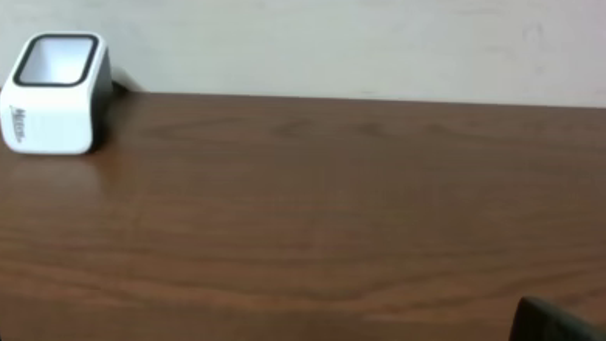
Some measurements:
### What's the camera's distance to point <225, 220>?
15.6 inches

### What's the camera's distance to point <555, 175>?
19.5 inches

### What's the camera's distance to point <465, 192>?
18.1 inches

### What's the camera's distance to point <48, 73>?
18.3 inches

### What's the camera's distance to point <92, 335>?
11.4 inches

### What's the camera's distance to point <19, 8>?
21.2 inches

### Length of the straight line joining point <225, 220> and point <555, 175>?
12.4 inches

